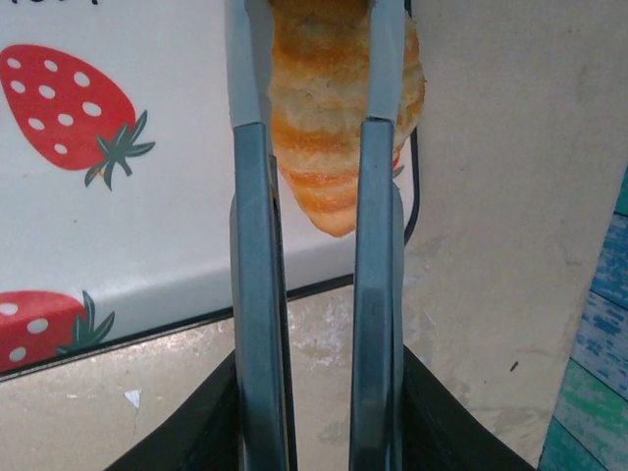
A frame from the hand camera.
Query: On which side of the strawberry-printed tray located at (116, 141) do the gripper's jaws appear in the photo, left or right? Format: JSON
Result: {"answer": "right"}
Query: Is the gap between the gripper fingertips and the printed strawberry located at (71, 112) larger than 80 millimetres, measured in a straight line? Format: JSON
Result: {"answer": true}
